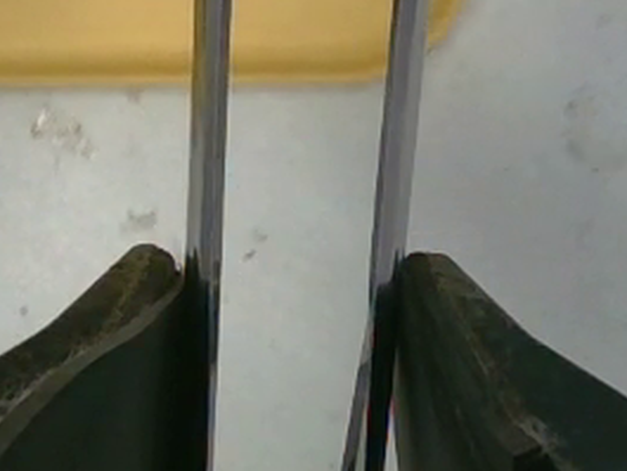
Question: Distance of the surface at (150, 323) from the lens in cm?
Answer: 10.8 cm

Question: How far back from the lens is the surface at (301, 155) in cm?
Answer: 29.2 cm

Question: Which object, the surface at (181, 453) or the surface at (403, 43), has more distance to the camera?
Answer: the surface at (403, 43)

